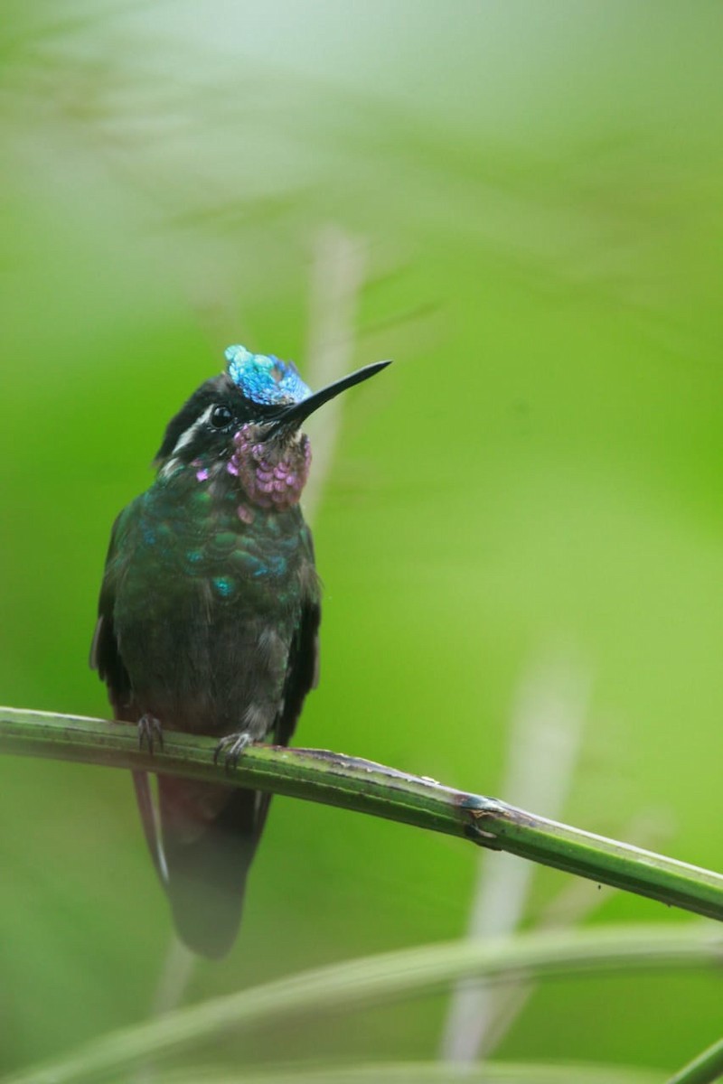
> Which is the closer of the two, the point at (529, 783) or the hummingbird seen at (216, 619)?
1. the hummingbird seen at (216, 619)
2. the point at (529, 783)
2
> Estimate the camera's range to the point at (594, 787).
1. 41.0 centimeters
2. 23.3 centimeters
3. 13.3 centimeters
2
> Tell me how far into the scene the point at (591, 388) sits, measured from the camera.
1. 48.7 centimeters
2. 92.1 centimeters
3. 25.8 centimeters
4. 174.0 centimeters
3
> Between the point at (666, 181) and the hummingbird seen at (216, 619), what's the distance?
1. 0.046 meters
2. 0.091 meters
2
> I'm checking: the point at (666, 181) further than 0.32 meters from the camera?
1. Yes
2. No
2
